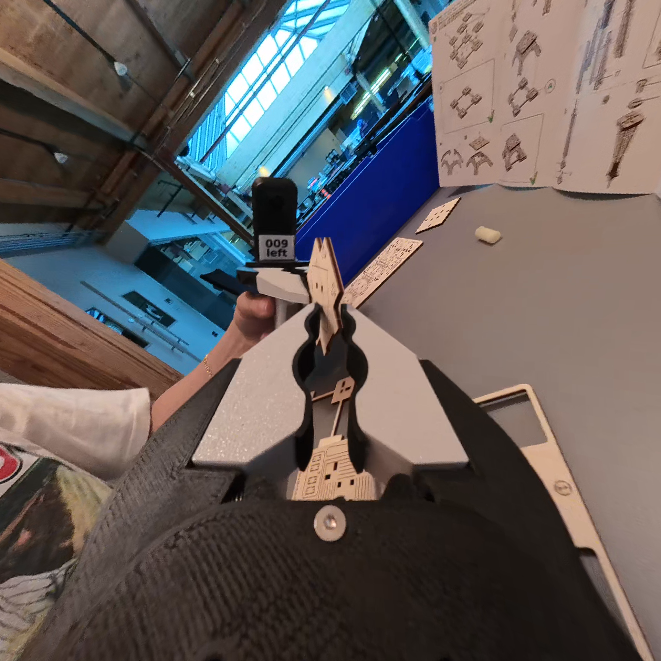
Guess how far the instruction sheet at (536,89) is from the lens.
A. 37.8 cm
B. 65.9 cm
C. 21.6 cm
C. 21.6 cm
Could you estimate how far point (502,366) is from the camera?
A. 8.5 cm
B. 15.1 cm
B. 15.1 cm
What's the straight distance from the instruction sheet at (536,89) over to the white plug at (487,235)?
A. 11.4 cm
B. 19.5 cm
A. 11.4 cm
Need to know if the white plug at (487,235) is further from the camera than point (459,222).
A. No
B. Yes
A. No
